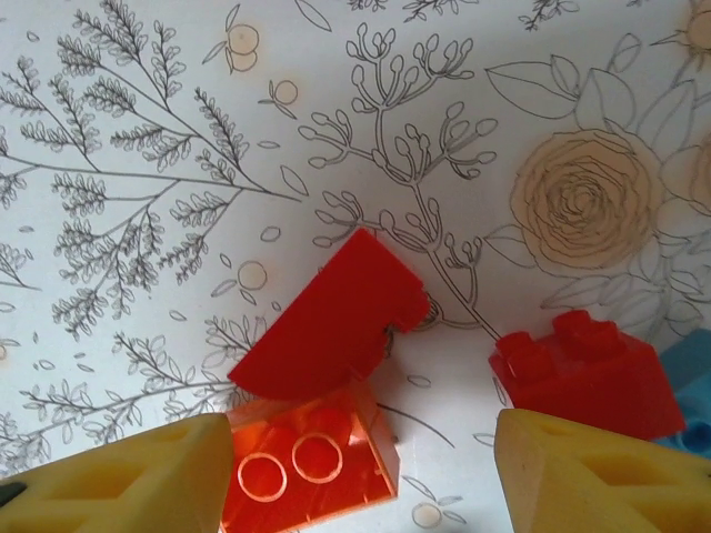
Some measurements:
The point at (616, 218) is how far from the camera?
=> 0.117 m
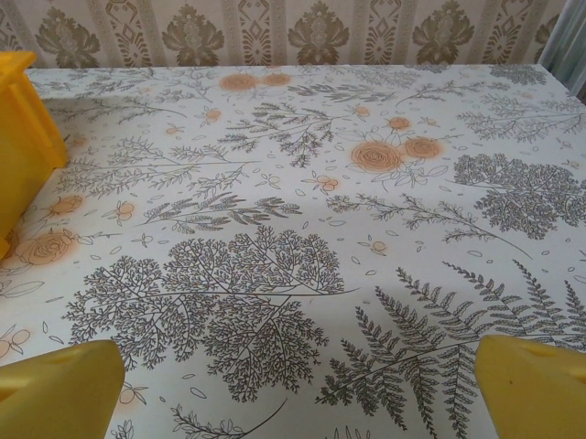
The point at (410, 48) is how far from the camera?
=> 0.414 m
